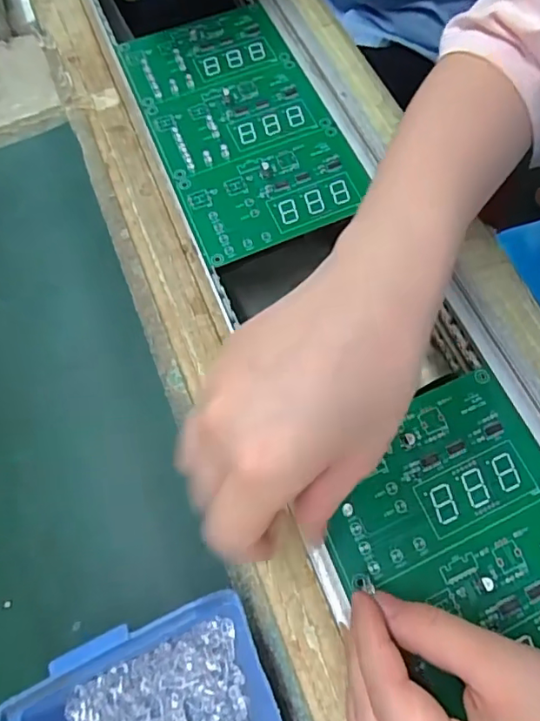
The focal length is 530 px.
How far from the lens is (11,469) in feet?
0.998

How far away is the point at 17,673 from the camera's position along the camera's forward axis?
10.56 inches

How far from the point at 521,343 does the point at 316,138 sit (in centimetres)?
20.5

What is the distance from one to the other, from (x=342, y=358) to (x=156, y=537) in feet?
0.534

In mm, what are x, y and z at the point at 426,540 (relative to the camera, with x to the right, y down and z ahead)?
(82, 92, 272)

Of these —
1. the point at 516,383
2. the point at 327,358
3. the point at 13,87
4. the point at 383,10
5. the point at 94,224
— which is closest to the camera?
the point at 327,358

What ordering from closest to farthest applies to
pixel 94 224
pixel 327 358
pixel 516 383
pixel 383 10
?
1. pixel 327 358
2. pixel 516 383
3. pixel 94 224
4. pixel 383 10

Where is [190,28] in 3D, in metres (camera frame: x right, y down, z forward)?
(-0.064, -0.270, 0.421)

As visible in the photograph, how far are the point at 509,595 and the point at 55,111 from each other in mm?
425

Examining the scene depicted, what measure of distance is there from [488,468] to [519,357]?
0.065 m

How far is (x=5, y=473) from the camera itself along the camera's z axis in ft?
0.996

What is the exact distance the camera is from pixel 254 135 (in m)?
0.379

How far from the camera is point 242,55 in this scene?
41.0 cm

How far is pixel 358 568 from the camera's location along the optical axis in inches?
10.66

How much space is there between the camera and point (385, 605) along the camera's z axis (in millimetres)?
235

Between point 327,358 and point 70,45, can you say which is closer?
point 327,358

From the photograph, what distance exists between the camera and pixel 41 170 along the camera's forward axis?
0.374 metres

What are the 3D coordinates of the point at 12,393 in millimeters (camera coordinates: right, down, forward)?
(-143, 17, 318)

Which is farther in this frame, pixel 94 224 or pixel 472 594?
pixel 94 224

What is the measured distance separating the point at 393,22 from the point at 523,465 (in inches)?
22.17

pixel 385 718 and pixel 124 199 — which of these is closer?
pixel 385 718

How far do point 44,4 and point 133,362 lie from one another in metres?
0.337

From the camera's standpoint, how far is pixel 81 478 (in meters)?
0.303
